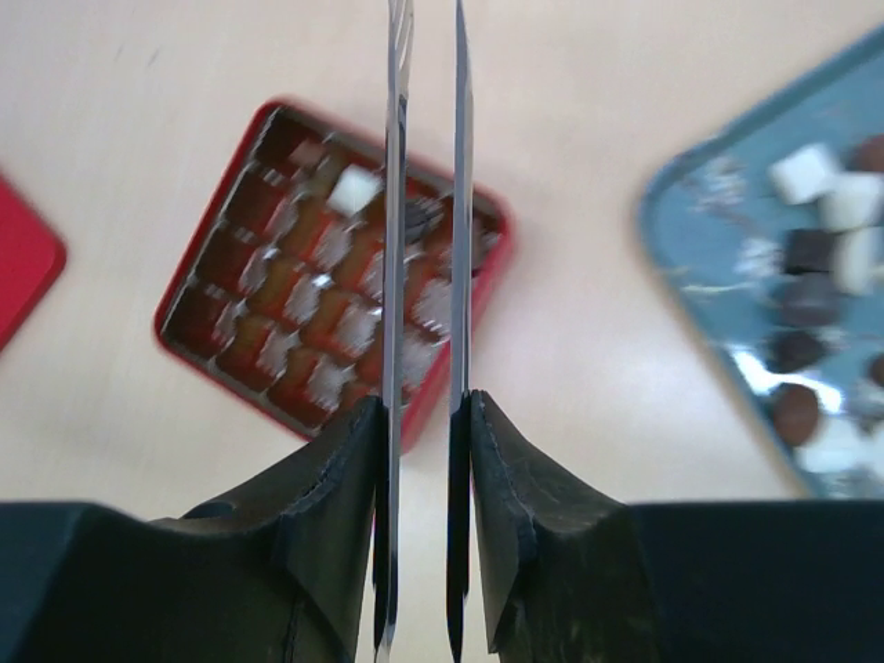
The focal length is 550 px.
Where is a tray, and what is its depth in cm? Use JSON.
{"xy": [271, 303], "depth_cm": 37.0}
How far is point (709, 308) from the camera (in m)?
0.335
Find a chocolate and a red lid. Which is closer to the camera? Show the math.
Chocolate: pixel (793, 404), depth ~ 30.5 cm
Red lid: pixel (32, 252), depth ~ 42.9 cm
Comparison: 30.5 < 42.9
Closer: chocolate
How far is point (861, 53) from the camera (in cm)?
31.9
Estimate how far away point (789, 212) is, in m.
0.328
